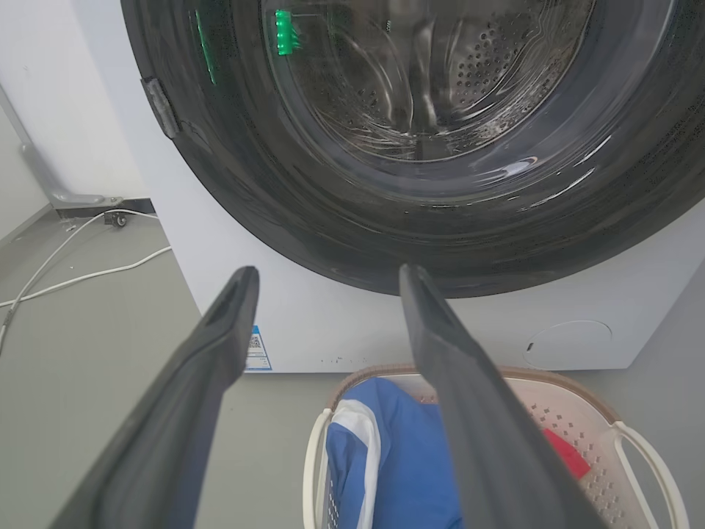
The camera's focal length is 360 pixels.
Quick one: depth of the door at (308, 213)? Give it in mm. 343 mm
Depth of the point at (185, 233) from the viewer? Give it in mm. 397 mm
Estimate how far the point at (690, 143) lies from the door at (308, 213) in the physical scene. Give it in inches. 12.5 in
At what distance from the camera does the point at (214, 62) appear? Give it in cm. 27.0 cm
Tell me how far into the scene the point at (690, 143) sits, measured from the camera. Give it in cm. 28.0 cm
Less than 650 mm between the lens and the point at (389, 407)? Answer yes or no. yes
